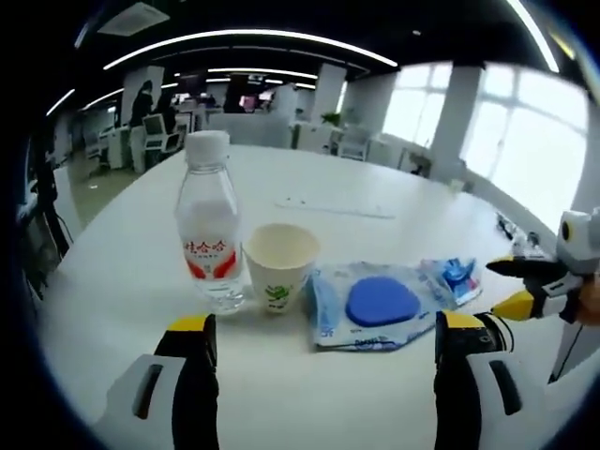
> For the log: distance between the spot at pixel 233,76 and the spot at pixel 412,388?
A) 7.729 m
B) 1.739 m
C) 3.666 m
C
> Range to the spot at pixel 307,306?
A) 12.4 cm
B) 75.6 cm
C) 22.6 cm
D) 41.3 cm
C
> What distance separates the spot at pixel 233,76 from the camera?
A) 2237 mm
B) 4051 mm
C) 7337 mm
A
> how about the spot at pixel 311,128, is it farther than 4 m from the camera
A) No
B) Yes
A
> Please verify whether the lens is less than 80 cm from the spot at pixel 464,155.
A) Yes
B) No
B
